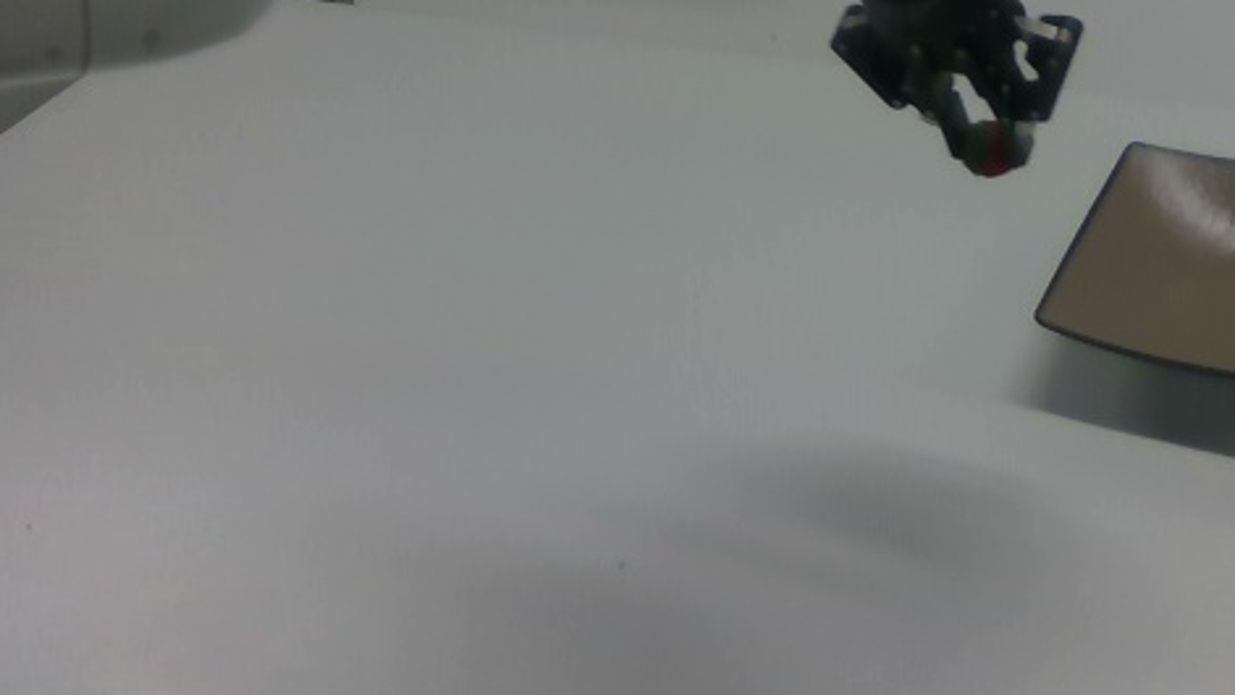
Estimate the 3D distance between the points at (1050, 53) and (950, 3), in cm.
6.4
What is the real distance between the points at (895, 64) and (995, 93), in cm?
7.5
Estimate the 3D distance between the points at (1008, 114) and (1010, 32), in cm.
6.3
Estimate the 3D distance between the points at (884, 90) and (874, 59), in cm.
2.1
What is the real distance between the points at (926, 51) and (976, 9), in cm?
5.5
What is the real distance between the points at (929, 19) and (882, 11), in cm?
2.4
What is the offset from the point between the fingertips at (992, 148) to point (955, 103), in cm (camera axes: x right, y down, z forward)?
-2.2, -2.5, -1.3
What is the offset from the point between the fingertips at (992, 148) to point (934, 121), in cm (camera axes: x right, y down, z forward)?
-3.4, -1.5, -1.0
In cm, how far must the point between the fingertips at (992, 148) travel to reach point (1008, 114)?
5.5
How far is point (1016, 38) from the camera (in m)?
0.80
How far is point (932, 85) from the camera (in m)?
0.84
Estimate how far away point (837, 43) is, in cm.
85.7
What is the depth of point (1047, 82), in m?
0.81
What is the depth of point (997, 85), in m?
0.83
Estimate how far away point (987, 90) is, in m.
0.83
